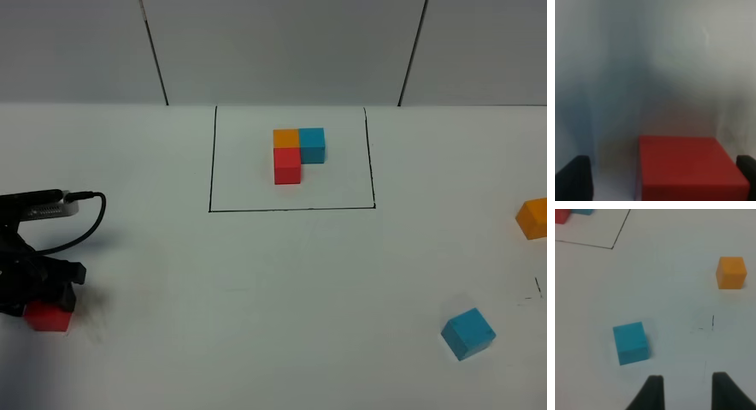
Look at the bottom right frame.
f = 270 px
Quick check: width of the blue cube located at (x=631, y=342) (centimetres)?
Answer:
Roughly 4.1 cm
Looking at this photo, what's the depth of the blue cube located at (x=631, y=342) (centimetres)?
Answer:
Roughly 36.0 cm
